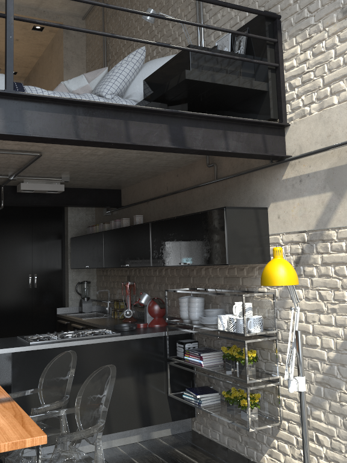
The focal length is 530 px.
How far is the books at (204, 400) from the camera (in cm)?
446.6
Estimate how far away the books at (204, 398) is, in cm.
447.1
